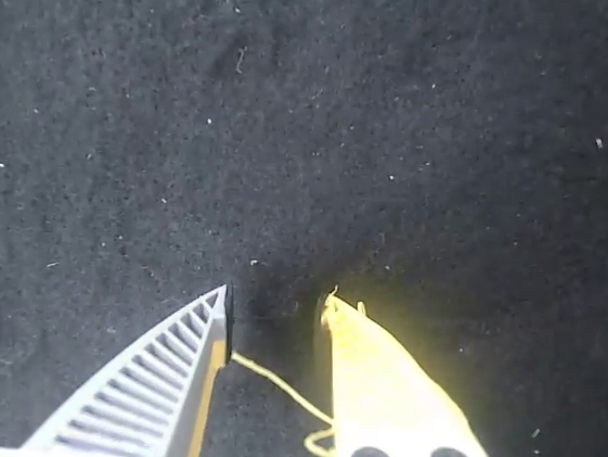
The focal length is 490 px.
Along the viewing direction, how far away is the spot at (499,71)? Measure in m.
0.123 m
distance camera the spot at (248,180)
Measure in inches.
5.1 in
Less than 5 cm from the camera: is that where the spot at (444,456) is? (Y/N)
N
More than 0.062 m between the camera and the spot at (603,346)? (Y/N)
Y
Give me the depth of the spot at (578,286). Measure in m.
0.124 m
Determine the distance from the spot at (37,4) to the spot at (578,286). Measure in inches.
6.3 in
